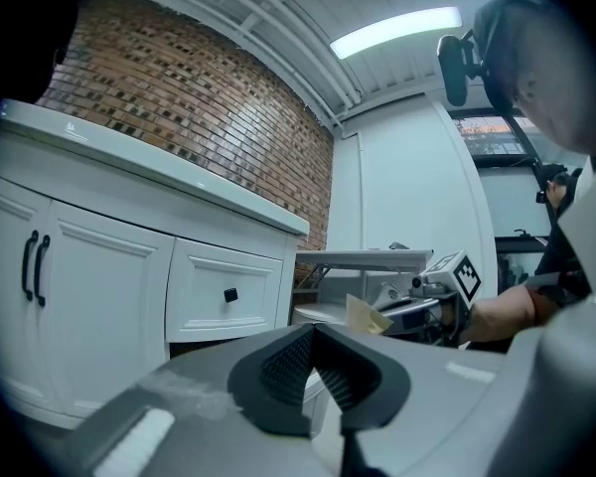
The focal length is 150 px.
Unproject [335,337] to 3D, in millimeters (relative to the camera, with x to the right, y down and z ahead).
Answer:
(21, 58, 76)

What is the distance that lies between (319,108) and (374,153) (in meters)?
0.894

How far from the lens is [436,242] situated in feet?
2.604

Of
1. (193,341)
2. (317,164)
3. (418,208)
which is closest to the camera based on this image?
(193,341)

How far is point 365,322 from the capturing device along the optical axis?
5.90 inches

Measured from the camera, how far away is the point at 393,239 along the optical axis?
99.8 cm

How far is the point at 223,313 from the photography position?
32.2 cm

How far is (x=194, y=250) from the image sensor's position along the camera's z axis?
28.9cm

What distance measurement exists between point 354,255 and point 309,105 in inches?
67.75

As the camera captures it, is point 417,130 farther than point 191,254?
Yes

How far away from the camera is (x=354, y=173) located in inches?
54.20

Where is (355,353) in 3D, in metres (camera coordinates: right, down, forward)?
(0.027, 0.055, 0.058)

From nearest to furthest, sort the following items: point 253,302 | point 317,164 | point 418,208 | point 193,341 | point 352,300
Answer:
point 352,300
point 193,341
point 253,302
point 418,208
point 317,164

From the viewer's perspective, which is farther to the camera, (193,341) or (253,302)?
(253,302)

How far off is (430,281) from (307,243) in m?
1.042

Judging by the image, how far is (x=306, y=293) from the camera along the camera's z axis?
1.070 m

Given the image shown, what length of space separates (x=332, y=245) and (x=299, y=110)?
138.7 centimetres

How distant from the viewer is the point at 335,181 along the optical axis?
4.923 feet

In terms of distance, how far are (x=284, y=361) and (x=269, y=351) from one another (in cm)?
1.0

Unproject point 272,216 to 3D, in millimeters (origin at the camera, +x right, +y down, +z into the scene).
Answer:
(-68, -60, 399)

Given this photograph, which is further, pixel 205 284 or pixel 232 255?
pixel 232 255

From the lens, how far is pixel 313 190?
1.310 meters

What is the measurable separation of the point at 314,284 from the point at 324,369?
108.7 centimetres
